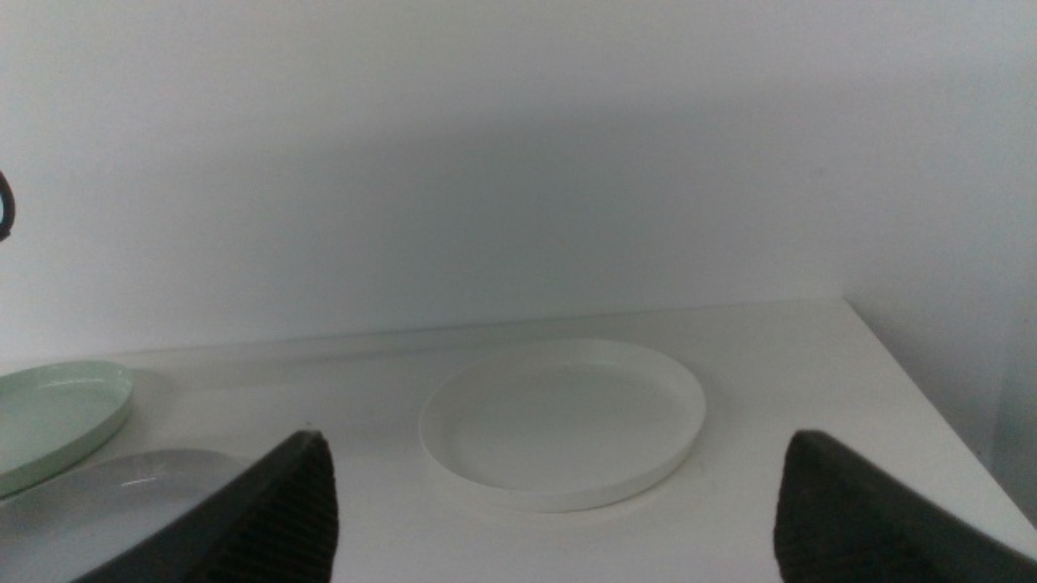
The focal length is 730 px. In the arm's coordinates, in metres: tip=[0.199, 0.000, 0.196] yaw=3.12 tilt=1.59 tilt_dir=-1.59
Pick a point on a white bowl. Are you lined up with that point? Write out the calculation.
White bowl: at (564, 423)
Going straight down, the gripper lands: below the image
Error right in the image ≈ 0.002 m
Error up in the image ≈ 0.327 m
Image right, in the arm's axes = (cos(yaw), sin(yaw)) = (cos(3.12), sin(3.12)) = (-1.000, 0.022)
Image up, in the arm's axes = (-sin(yaw), cos(yaw)) = (-0.022, -1.000)
Move = error right * image right + error up * image up = 0.002 * (-1.000, 0.022) + 0.327 * (-0.022, -1.000) = (-0.009, -0.327) m
Goal = tip + move = (0.199, 0.000) + (-0.009, -0.327) = (0.190, -0.327) m
Length of the move = sqrt((-0.009)^2 + (-0.327)^2) = 0.327 m
Lined up (within 0.02 m)? 0.327 >= 0.02, so no
